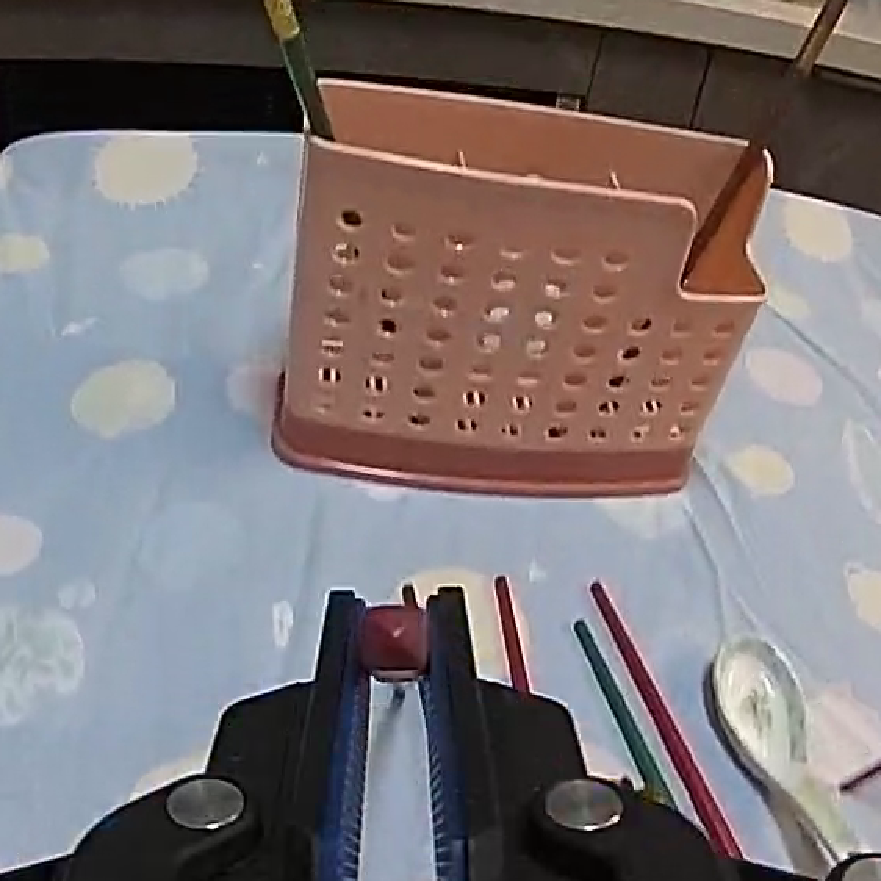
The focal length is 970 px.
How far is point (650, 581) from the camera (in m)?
0.376
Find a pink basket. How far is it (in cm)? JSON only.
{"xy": [492, 321], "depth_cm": 35.4}
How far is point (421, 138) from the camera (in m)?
0.372
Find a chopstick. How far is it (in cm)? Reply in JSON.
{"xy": [675, 745], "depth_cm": 31.3}
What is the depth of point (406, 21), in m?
0.872
